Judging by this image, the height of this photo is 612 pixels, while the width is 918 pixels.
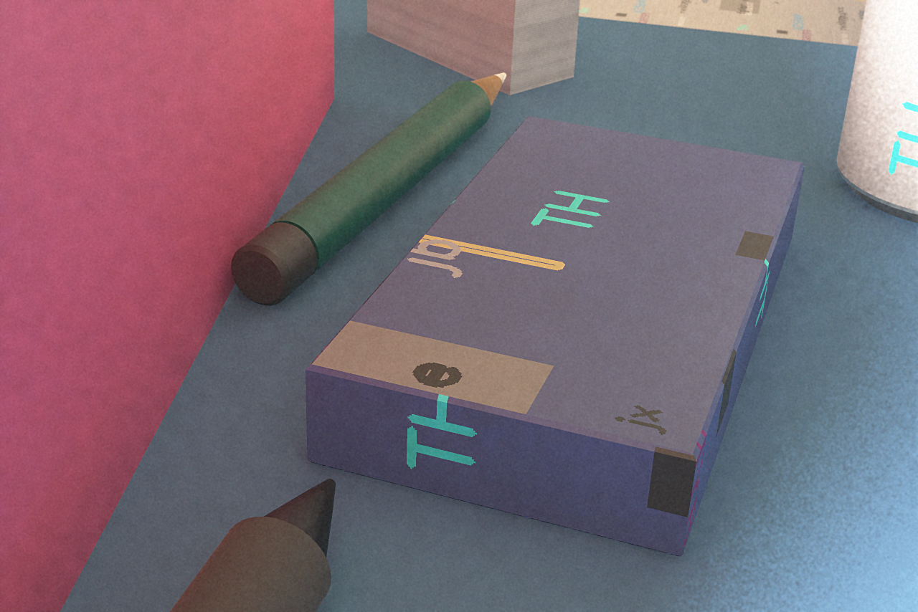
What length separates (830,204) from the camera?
0.34m

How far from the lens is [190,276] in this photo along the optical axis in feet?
0.86

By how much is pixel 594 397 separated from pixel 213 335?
0.09 meters

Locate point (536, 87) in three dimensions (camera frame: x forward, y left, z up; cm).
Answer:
(40.8, -2.3, 6.5)

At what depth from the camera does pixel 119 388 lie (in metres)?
0.23

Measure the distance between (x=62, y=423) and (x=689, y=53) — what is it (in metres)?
0.29

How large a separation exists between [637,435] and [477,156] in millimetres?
158

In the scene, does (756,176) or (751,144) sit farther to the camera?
(751,144)

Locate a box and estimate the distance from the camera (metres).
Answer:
(566, 333), 0.245 metres

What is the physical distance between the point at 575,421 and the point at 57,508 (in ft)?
0.27

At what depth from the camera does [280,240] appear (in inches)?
11.31

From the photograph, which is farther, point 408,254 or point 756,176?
point 756,176

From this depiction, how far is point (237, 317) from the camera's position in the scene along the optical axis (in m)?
0.29

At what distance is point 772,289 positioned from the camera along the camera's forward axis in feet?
0.98

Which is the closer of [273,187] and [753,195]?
[753,195]

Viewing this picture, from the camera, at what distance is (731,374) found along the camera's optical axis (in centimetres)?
24.2

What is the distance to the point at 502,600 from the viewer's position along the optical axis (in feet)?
0.70

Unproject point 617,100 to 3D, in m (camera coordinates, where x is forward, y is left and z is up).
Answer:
(0.402, -0.046, 0.060)
